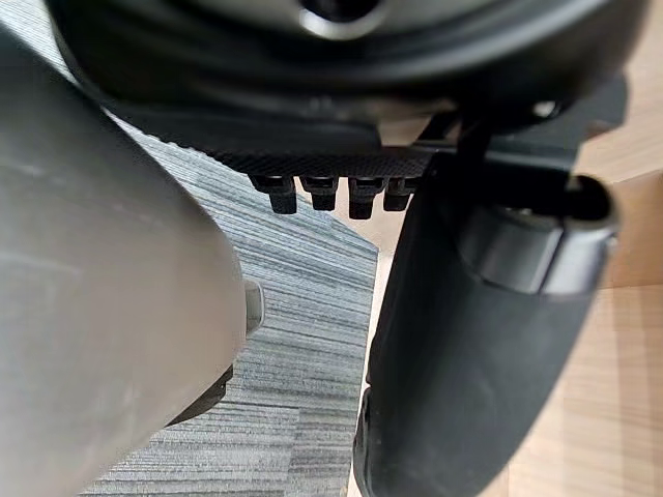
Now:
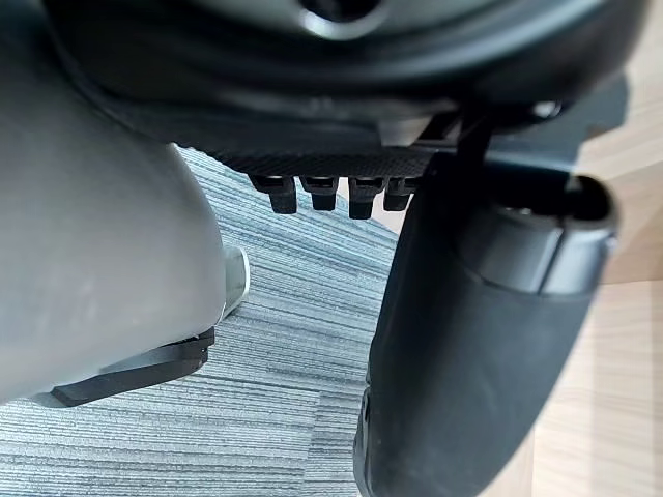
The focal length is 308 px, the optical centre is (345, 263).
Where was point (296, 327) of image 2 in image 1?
[274, 342]
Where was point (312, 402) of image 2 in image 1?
[291, 419]
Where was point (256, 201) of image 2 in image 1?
[230, 213]
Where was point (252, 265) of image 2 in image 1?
hidden
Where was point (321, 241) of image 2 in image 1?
[299, 253]
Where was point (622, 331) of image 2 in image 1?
[589, 337]
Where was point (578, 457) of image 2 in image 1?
[552, 460]
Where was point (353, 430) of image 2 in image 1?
[334, 445]
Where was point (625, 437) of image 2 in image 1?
[595, 440]
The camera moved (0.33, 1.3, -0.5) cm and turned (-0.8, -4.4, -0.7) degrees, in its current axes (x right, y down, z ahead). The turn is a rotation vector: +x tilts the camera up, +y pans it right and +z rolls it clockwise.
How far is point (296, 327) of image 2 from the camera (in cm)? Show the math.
Same point in image 1: (274, 342)
Lens distortion: small
Without the rotation = (274, 342) rotated by (0.8, 4.4, 0.7) degrees = (298, 336)
Disparity in y = 336 - 327 = 9 px, too small to triangulate
Depth by eye ≈ 51.1 cm
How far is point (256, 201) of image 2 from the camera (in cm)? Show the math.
Same point in image 1: (230, 213)
Lens distortion: small
Without the rotation = (230, 213) rotated by (0.8, 4.4, 0.7) degrees = (257, 209)
Disparity in y = 209 - 201 = 8 px, too small to triangulate
Depth by eye ≈ 51.1 cm
